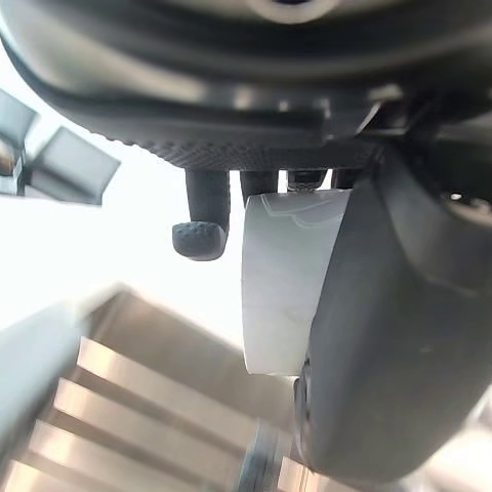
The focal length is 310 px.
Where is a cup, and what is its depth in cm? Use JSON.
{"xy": [286, 277], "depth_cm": 9.4}
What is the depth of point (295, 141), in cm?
5.6
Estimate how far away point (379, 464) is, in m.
0.081
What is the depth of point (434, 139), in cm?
5.1
